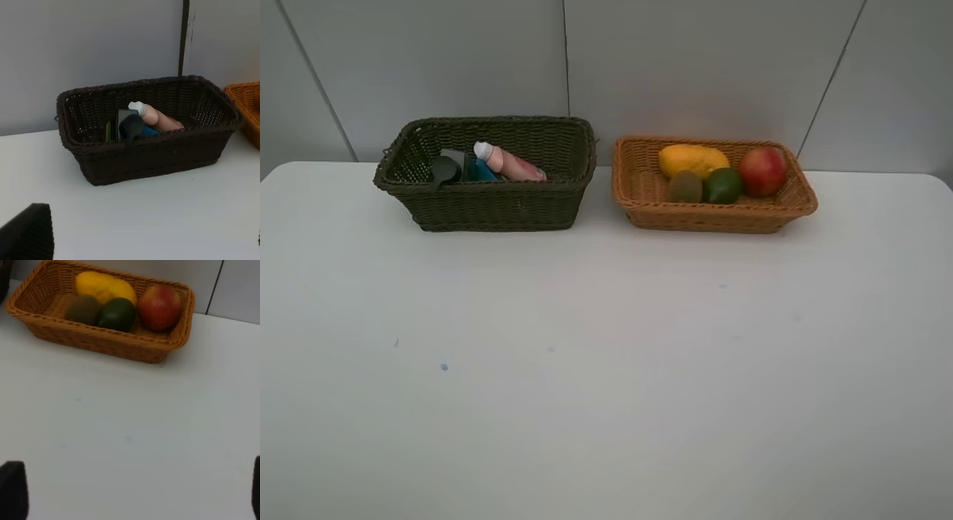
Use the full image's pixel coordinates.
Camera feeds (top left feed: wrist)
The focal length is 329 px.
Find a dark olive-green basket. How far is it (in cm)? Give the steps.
Position in the image: (149, 157)
Edges: (62, 142), (238, 110)
Span in pixels = √((238 − 62)² + (142 − 110)²) = 179 px
True span ≈ 30.1 cm
Depth = focal length × true span / span in pixels = 329 × 30.1 / 179 = 55.3 cm
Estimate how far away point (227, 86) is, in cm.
74.7
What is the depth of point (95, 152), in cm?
48.5
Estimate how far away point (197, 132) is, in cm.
51.4
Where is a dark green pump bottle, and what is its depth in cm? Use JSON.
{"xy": [130, 125], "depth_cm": 50.0}
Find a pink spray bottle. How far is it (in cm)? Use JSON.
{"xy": [158, 116], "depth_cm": 60.4}
